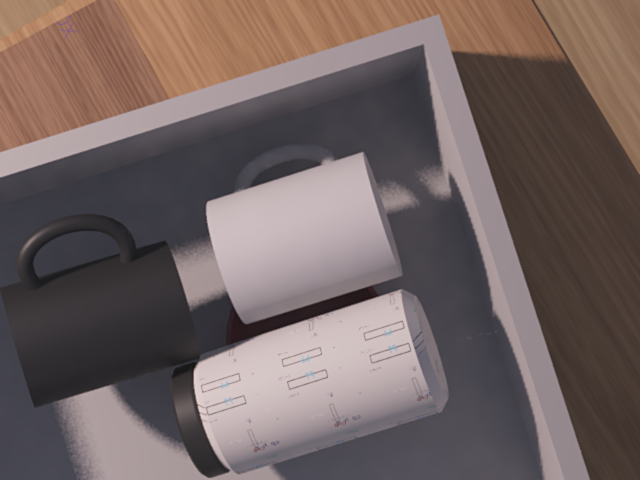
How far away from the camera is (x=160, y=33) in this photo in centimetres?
108.9

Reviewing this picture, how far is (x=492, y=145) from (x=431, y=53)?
135 mm

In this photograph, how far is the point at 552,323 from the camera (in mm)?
1079

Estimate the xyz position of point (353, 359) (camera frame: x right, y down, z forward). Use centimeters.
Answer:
(1.9, 6.9, 96.3)

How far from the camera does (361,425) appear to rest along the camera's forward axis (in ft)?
3.205

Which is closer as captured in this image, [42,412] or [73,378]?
[73,378]

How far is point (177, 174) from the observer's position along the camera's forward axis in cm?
108.1

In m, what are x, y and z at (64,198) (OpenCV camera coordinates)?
(-0.164, -0.027, 1.080)

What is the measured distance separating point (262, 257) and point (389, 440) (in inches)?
6.74

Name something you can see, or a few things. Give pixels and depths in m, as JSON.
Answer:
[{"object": "mug", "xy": [97, 314], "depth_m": 0.965}]

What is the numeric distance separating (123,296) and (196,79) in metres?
0.184

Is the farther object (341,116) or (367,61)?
(341,116)

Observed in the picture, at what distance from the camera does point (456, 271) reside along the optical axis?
1.078m

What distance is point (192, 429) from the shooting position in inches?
38.57

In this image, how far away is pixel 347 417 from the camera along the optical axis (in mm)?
971

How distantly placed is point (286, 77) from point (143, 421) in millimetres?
252

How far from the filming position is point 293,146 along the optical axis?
105.1 centimetres

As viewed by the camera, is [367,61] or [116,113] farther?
[116,113]
